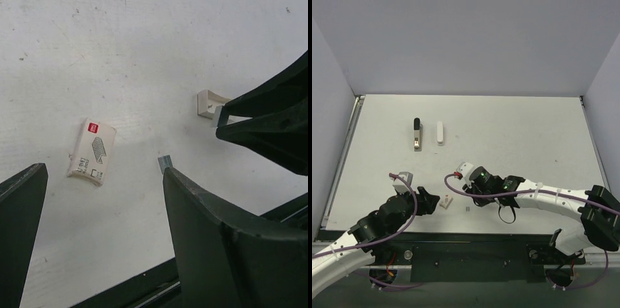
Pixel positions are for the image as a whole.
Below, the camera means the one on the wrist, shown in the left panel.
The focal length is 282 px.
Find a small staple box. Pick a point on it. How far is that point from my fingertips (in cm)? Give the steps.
Where the fingertips would meet: at (103, 172), depth ≈ 14.9 cm
Small staple box: at (91, 151), depth ≈ 24.3 cm
Ahead = object depth - fingertip depth = 24.3 - 14.9 = 9.4 cm
Right of the fingertips ≈ -1.4 cm
Down from the fingertips ≈ -0.7 cm
Straight-line distance = √(ahead² + right² + down²) = √(9.4² + (-1.4)² + (-0.7)²) = 9.5 cm
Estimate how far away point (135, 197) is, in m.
0.275
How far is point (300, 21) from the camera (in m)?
0.533
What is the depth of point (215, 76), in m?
0.373
